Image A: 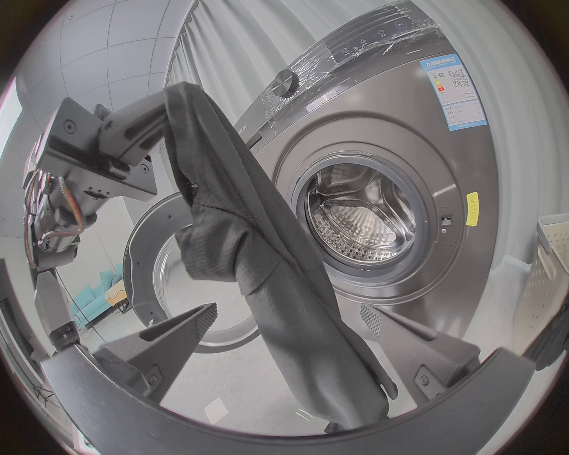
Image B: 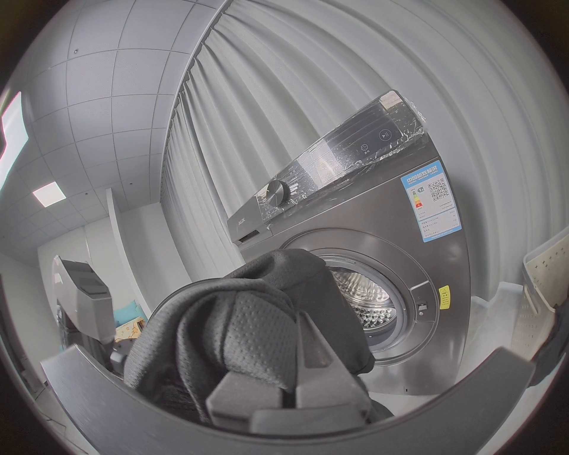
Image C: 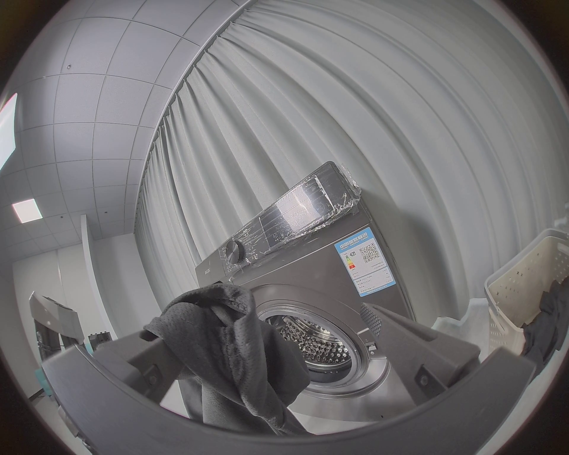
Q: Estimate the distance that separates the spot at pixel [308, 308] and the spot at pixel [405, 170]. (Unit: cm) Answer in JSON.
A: {"result_cm": 59.9}
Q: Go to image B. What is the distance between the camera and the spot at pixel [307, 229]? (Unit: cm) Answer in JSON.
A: {"result_cm": 33.3}
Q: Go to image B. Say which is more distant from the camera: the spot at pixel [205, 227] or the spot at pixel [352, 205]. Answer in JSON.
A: {"result": "spot at pixel [205, 227]"}
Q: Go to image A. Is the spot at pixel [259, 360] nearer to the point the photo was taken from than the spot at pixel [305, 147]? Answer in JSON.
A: {"result": false}
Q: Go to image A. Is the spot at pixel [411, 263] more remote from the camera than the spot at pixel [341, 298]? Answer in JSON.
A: {"result": false}
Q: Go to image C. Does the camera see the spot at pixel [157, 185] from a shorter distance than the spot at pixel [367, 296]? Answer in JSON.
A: {"result": false}
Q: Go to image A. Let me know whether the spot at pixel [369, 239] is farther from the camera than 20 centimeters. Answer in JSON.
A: {"result": true}
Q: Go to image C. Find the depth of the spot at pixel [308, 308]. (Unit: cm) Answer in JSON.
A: {"result_cm": 32.0}
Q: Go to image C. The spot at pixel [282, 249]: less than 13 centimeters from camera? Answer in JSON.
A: {"result": false}
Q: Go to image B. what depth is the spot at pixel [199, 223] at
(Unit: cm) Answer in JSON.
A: {"result_cm": 179.9}
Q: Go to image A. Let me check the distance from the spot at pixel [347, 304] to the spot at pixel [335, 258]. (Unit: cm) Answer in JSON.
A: {"result_cm": 15.0}
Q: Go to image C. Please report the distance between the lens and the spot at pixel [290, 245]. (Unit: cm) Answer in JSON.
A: {"result_cm": 29.6}
